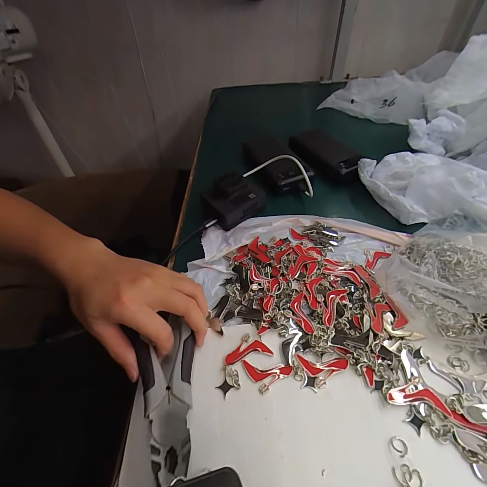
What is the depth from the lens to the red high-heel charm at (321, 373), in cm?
23.4
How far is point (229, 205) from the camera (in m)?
0.352
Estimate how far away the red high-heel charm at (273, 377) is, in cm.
23.5
